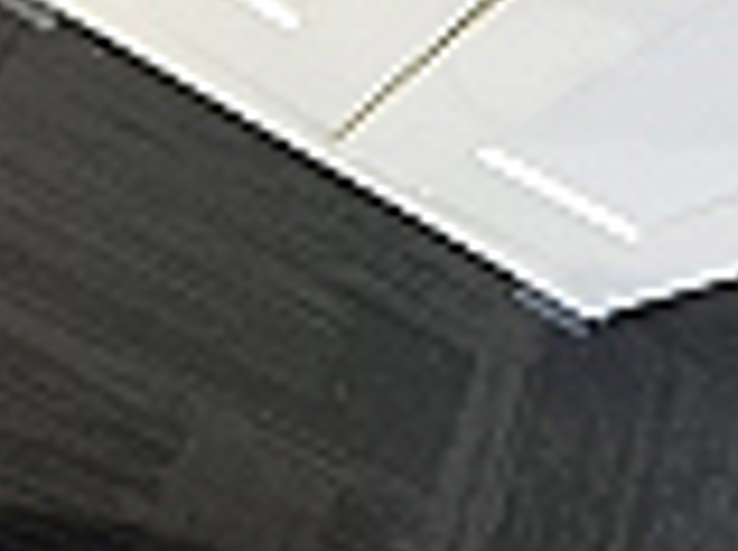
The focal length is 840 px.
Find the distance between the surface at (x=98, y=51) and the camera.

Depth: 83.3 cm.

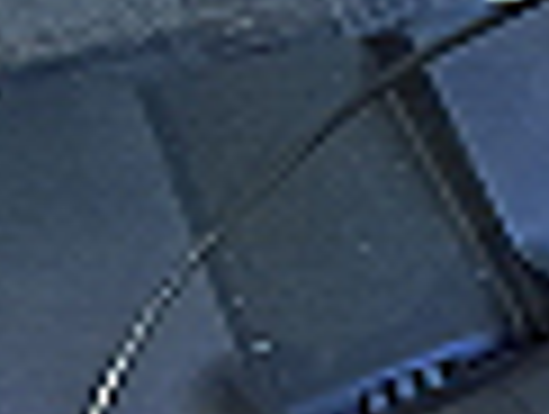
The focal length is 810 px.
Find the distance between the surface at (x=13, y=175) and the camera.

Depth: 45.2 cm.

